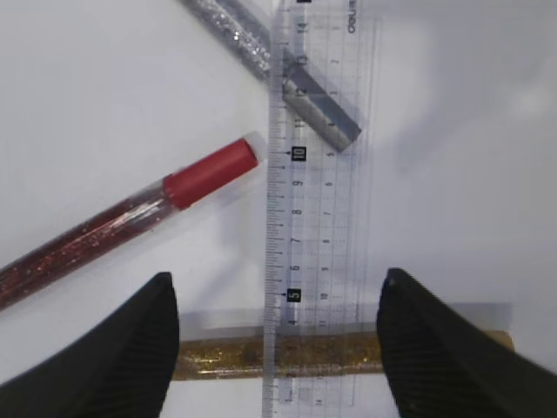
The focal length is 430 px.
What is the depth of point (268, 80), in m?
0.146
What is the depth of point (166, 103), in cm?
15.8
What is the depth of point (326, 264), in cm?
15.5
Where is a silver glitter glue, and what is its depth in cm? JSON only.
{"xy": [261, 61], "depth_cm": 14.4}
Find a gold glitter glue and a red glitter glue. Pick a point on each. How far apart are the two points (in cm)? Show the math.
Gold glitter glue: pixel (321, 351), depth ~ 15.8 cm
Red glitter glue: pixel (122, 222), depth ~ 15.3 cm
Difference in the image plane ~ 8.6 cm
Depth difference = 15.8 - 15.3 = 0.5 cm
Distance = sqrt(difference in the image plane**2 + depth difference**2) = sqrt(8.6**2 + 0.5**2) = 8.6 cm
